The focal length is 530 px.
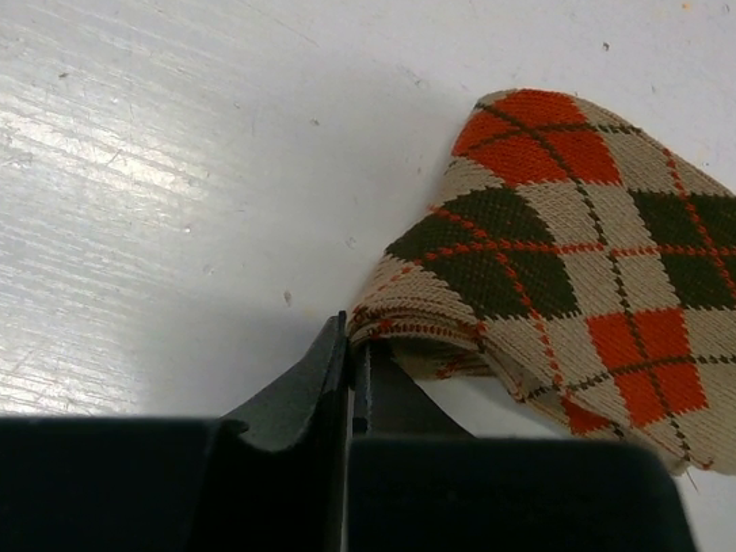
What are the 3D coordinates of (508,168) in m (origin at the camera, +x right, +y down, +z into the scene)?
(0.036, -0.028, 0.136)

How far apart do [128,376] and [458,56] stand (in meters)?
0.14

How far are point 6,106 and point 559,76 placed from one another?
16.4cm

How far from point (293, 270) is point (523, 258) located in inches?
2.47

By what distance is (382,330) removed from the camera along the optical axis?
0.408 ft

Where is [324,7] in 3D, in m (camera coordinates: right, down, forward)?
(-0.013, -0.079, 0.153)

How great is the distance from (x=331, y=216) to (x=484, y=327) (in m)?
0.06

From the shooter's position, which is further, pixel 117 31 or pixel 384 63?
pixel 384 63

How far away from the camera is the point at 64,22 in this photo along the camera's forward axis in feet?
0.44

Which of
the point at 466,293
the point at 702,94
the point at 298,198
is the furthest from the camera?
the point at 702,94

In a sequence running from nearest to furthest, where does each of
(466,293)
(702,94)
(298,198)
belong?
1. (466,293)
2. (298,198)
3. (702,94)

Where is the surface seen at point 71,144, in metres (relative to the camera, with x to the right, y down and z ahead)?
(-0.075, -0.033, 0.133)

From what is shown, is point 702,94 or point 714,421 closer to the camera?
point 714,421

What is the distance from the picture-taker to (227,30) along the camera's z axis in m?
0.14

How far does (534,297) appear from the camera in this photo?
0.13 m

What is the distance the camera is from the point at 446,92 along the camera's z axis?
16.5 centimetres

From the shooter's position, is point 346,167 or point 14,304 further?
point 346,167

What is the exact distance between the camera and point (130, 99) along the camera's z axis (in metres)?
0.14

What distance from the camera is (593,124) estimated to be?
143mm

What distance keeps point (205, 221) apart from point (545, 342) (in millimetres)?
94

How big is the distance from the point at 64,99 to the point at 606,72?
17.1 centimetres

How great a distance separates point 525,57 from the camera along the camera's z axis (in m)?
0.17

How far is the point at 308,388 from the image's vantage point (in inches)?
3.69
